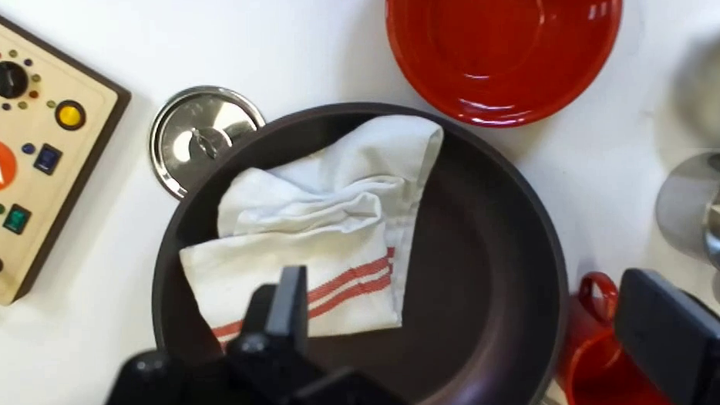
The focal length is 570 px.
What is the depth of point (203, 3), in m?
0.434
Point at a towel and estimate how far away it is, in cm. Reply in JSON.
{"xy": [323, 207], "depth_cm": 39.8}
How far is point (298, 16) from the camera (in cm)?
43.7
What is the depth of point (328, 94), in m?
0.447
